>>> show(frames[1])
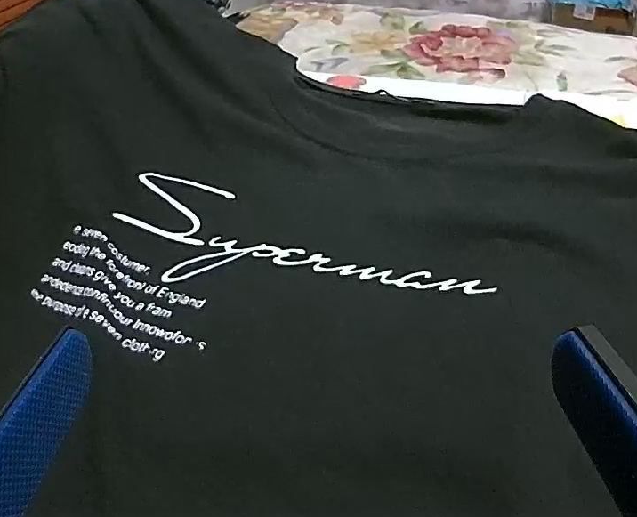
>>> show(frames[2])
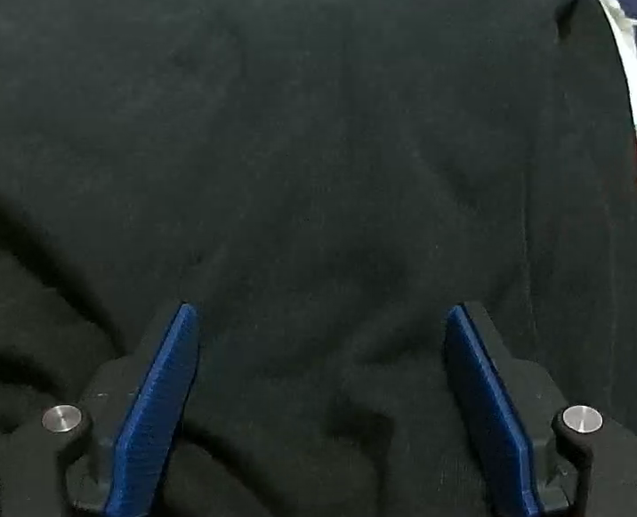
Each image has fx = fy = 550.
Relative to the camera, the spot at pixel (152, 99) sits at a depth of 18.6 cm.
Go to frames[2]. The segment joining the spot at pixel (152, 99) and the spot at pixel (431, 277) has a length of 12.0 cm.
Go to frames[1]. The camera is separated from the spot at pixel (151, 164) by 32.2 cm.
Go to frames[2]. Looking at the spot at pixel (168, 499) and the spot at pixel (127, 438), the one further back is the spot at pixel (168, 499).
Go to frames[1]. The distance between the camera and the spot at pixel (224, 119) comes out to 35.3 cm.
